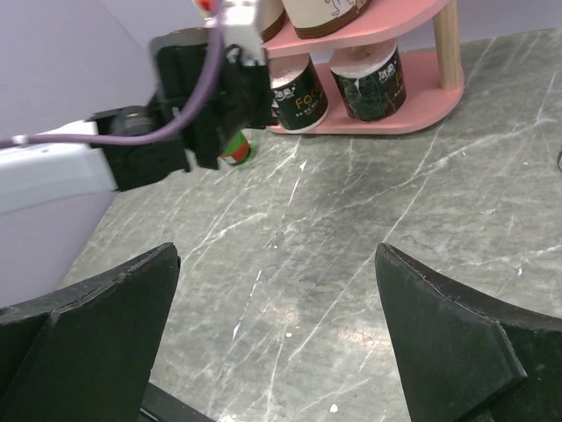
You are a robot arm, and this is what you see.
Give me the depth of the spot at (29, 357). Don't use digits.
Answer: six centimetres
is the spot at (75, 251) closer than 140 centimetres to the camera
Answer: yes
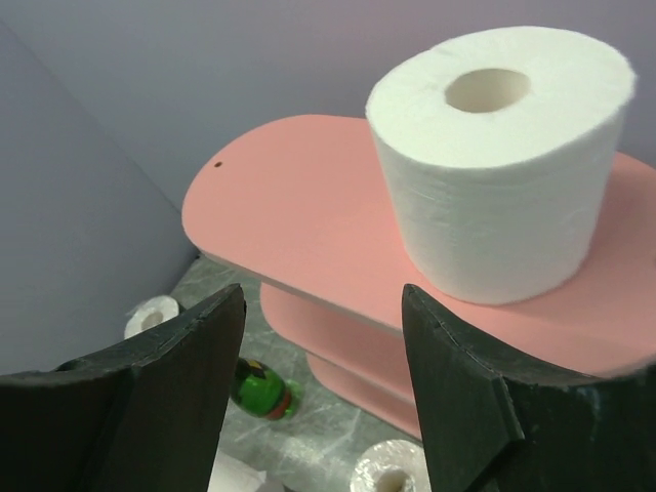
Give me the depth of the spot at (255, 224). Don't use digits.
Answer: thirty-three centimetres
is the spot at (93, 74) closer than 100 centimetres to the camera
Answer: yes
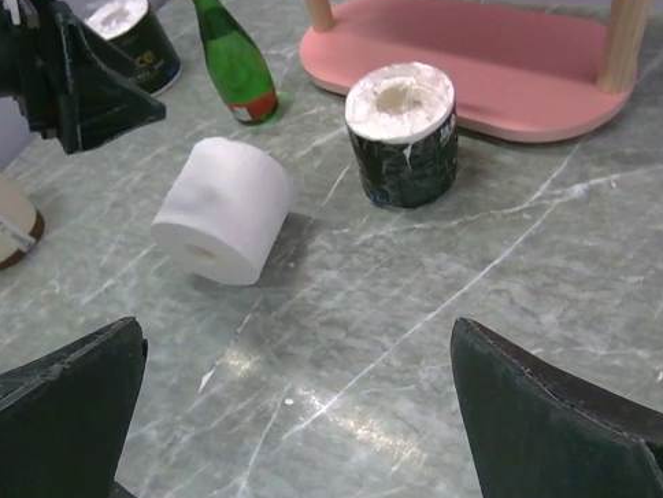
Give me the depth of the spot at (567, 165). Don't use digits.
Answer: fifty-three centimetres
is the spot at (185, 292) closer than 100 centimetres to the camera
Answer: yes
